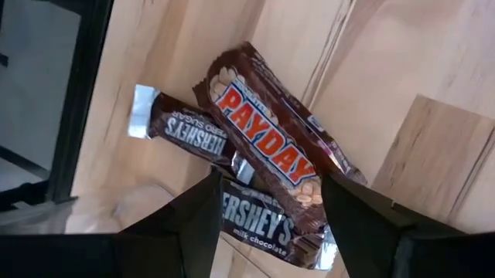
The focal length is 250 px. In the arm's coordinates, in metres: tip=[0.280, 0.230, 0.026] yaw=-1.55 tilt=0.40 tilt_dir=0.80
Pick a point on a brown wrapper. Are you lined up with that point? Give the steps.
Brown wrapper: pixel (279, 137)
Where the gripper would land: (283, 173)
Error right in the image ≈ -0.002 m
Error up in the image ≈ 0.018 m
Image right, in the arm's axes = (cos(yaw), sin(yaw)) = (cos(-1.55), sin(-1.55)) = (0.021, -1.000)
Image up, in the arm's axes = (-sin(yaw), cos(yaw)) = (1.000, 0.021)
Move = error right × image right + error up × image up = -0.002 × (0.021, -1.000) + 0.018 × (1.000, 0.021) = (0.018, 0.002) m
Goal = tip + move = (0.280, 0.230) + (0.018, 0.002) = (0.298, 0.232) m
Distance to move = √(0.018² + 0.002²) = 0.018 m
Lined up (within 0.02 m)? 0.018 < 0.02, so yes
